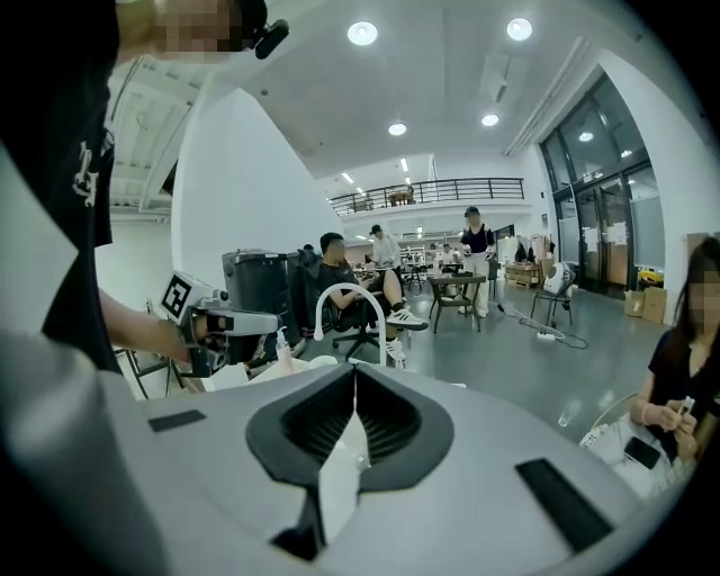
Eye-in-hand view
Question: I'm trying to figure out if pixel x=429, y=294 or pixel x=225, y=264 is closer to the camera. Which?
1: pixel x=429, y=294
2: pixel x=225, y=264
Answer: 2

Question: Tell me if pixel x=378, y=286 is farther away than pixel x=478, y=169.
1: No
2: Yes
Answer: 1

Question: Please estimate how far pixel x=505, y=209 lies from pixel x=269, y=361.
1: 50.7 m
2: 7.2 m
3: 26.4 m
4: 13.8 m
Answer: 2

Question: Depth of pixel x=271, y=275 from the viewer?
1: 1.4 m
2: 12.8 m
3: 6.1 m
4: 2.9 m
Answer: 1

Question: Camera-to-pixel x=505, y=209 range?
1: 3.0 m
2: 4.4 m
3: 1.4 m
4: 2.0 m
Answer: 2

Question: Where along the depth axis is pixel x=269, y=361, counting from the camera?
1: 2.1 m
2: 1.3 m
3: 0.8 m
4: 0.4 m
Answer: 2

